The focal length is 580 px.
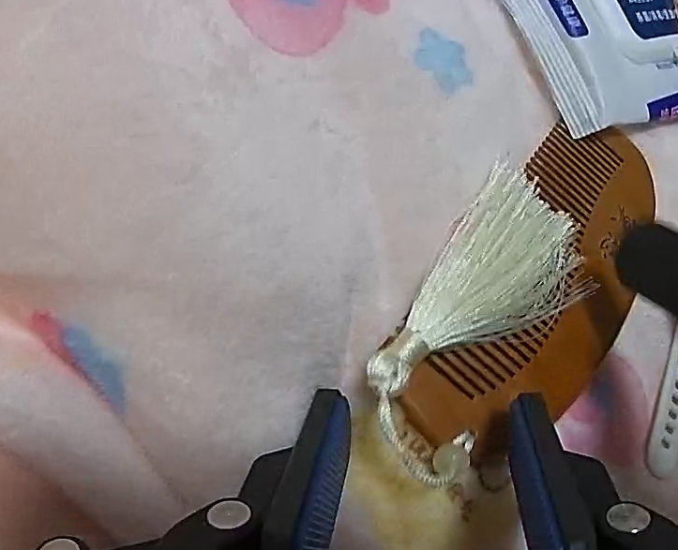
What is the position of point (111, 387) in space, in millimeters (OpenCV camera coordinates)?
(-45, 22, 105)

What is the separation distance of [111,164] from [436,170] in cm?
7.7

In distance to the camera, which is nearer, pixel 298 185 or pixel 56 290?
pixel 56 290

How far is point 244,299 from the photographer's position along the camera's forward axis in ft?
0.381

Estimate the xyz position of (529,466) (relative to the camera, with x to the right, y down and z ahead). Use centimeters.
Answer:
(3.2, 3.3, 9.2)

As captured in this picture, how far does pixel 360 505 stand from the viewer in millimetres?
117

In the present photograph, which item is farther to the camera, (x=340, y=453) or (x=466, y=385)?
(x=466, y=385)

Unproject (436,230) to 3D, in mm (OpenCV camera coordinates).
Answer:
(23, -11, 135)

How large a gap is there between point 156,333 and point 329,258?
4.0 centimetres

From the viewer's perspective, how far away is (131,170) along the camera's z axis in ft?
0.373

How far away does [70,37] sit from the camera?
0.115 m

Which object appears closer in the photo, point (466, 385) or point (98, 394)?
point (98, 394)

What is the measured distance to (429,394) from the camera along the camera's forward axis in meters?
0.126

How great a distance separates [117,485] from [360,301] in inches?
2.53

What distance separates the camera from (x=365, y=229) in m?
0.129

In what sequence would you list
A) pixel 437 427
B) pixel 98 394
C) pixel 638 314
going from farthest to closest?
pixel 638 314 → pixel 437 427 → pixel 98 394

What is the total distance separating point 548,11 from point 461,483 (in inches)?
5.63

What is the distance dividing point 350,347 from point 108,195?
0.060 metres

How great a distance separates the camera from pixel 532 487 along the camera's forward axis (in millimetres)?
89

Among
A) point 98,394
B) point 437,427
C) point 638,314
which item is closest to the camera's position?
point 98,394

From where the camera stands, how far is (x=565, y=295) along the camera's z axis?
14.3cm

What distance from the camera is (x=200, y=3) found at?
0.129 metres

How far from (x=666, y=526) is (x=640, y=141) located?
0.471 ft
